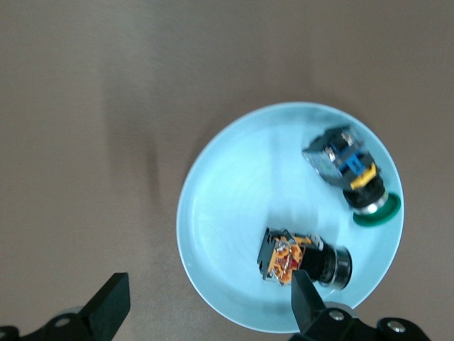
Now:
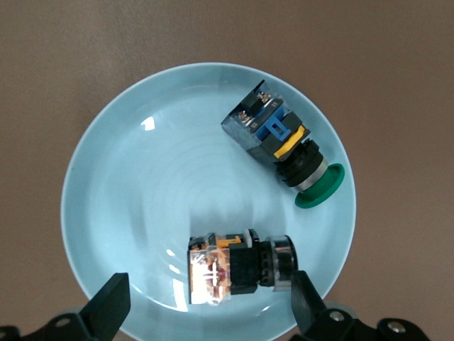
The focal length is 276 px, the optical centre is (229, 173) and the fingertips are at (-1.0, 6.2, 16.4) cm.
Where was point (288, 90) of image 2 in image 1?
[363, 131]
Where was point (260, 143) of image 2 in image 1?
[341, 177]
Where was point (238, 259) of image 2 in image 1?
[310, 257]
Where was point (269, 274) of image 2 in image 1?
[328, 273]
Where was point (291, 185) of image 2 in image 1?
[354, 206]
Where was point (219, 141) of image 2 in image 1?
[297, 162]
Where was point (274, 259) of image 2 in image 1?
[335, 264]
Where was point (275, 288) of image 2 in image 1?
[328, 285]
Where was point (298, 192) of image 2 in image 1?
[356, 212]
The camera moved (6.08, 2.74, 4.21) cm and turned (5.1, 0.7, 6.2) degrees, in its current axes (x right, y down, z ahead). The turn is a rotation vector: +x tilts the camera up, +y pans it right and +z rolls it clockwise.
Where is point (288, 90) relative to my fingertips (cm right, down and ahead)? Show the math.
In image 1: (363, 131)
Lens distortion: small
Corrected for the turn = (363, 131) rotated by (-5.1, -0.7, -6.2) degrees = (353, 142)
Disparity in x = 353 - 288 = 65 px
Pixels from centre = 353 - 229 = 124 px
Depth = (focal length * move right - pixels from centre * move ahead) / disparity = (276 * 6.08 - 124 * 4.21) / 65 = (1678.08 - 522.04) / 65 = 1156.04 / 65 = 17.8 cm
Right of the camera = (x - centre x) * depth / focal length = (288 - 229) * 17.8 / 276 = 3.8 cm
Down from the camera = (y - centre y) * depth / focal length = (90 - 173) * 17.8 / 276 = -5.4 cm
From the fingertips = (right, down, depth) - fingertips = (3.8, -5.4, 17.8) - (-1.0, 6.2, 16.4) = (4.8, -11.6, 1.4) cm
Between the fingers? no
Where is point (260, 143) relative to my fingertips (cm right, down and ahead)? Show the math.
In image 1: (341, 177)
Lens distortion: small
Corrected for the turn = (341, 177) rotated by (-5.1, -0.7, -6.2) degrees = (339, 190)
Disparity in x = 339 - 260 = 79 px
Pixels from centre = 339 - 229 = 110 px
Depth = (focal length * move right - pixels from centre * move ahead) / disparity = (276 * 6.08 - 110 * 4.21) / 79 = (1678.08 - 463.1) / 79 = 1214.98 / 79 = 15.4 cm
Right of the camera = (x - centre x) * depth / focal length = (260 - 229) * 15.4 / 276 = 1.7 cm
Down from the camera = (y - centre y) * depth / focal length = (143 - 173) * 15.4 / 276 = -1.7 cm
From the fingertips = (right, down, depth) - fingertips = (1.7, -1.7, 15.4) - (-1.0, 6.2, 16.4) = (2.7, -7.9, -1.0) cm
Between the fingers? no
